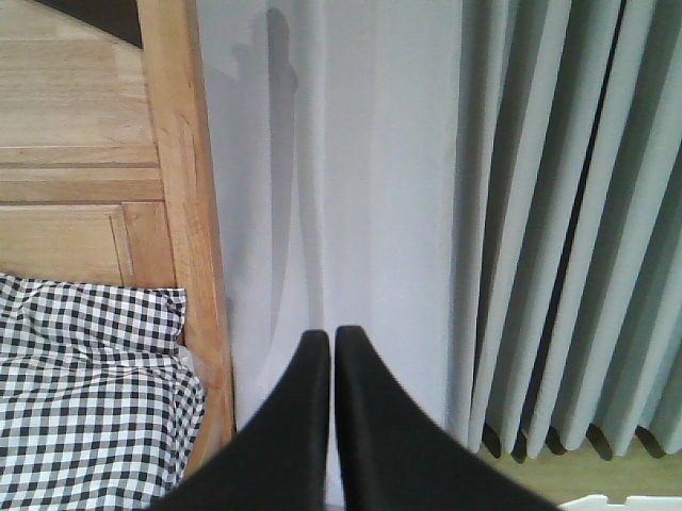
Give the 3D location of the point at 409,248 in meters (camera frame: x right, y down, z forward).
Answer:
(0.141, 0.027, 0.922)

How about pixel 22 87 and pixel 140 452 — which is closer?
pixel 140 452

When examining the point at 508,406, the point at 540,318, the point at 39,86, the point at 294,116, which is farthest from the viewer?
the point at 508,406

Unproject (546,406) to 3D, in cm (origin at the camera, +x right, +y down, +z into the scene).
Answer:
(48.5, 38.7, 119.4)

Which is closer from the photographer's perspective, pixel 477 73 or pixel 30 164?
pixel 30 164

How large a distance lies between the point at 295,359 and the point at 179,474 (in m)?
0.701

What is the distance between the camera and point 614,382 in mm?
1243

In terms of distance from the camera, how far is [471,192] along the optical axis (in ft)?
3.249

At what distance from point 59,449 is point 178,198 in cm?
35.4

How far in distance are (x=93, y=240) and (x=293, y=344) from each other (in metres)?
0.386

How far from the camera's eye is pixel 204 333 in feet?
2.856

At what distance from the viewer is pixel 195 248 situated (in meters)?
0.809

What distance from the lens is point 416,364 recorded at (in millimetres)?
987

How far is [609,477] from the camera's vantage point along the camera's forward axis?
4.096ft

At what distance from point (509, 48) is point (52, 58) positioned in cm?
71.2

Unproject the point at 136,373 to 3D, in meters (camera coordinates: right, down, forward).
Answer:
(-0.266, 0.194, 0.738)

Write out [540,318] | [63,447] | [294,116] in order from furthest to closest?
[540,318], [294,116], [63,447]

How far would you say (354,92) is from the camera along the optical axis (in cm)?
83.2

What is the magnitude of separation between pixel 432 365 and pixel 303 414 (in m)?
0.951

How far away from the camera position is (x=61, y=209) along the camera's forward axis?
0.795 meters

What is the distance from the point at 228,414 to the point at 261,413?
939mm

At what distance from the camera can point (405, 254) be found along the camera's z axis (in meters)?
0.926

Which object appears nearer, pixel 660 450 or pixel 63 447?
pixel 63 447
